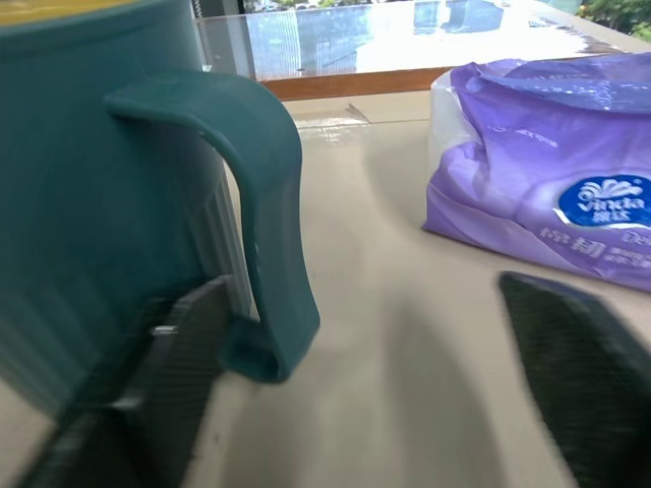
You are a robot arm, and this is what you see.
<question>which is deeper the spot at (504, 101) or the spot at (504, 286)</question>
<answer>The spot at (504, 101) is the more distant one.</answer>
<question>Which one is deeper in the image, the loop handle near (249, 212) or the spot at (629, 229)?</question>
<answer>The spot at (629, 229), it's more distant.</answer>
<question>How far away does the spot at (285, 193) sit from the point where this was shot?</question>
<answer>8.4cm.</answer>
<question>Is the spot at (370, 385) further away from the camera than the spot at (42, 388)? (yes/no)</question>
<answer>Yes.</answer>
<question>What's the 3D distance the loop handle near (249, 212) to the spot at (370, 385)?</question>
<answer>About 6.7cm, straight-line.</answer>
